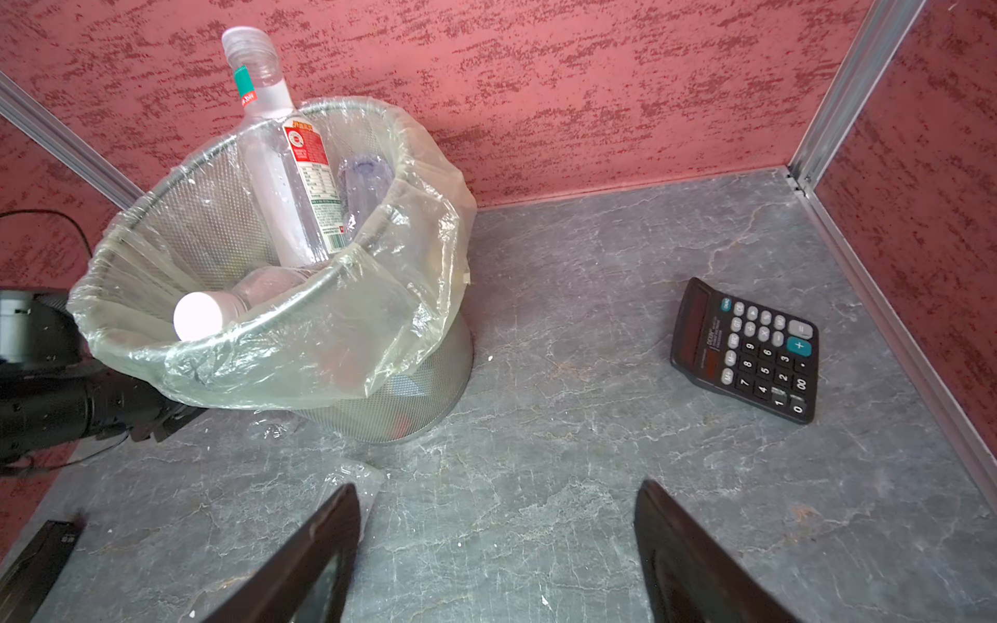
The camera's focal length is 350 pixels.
> Does the black calculator seen at (745, 349) lie closer than 750 millimetres to the tips of the claw? Return a boolean.
true
